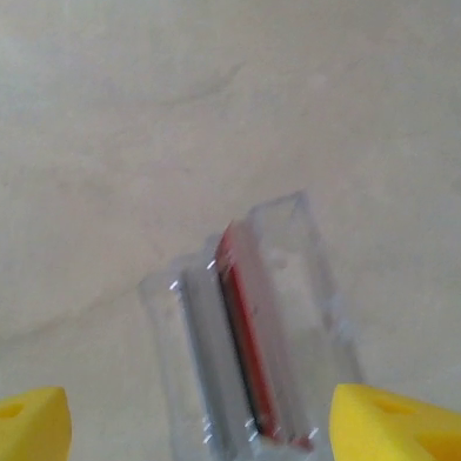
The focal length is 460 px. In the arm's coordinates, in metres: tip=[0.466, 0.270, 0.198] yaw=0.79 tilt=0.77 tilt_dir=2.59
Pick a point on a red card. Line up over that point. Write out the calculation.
Red card: at (246, 340)
Spot straight below the gripper: (266, 385)
Error right in the image: about -0.009 m
Error up in the image: about 0.025 m
Image right, in the arm's axes = (cos(yaw), sin(yaw)) = (cos(0.79), sin(0.79)) = (0.704, 0.710)
Image up, in the arm's axes = (-sin(yaw), cos(yaw)) = (-0.710, 0.704)
Move = error right * image right + error up * image up = -0.009 * (0.704, 0.710) + 0.025 * (-0.710, 0.704) = (-0.024, 0.011) m
Target = tip + move = (0.466, 0.270) + (-0.024, 0.011) = (0.442, 0.281) m
Distance to move = sqrt((-0.024)^2 + 0.011^2) = 0.026 m
Already lined up (within 0.02 m)? 0.026 >= 0.02, so no
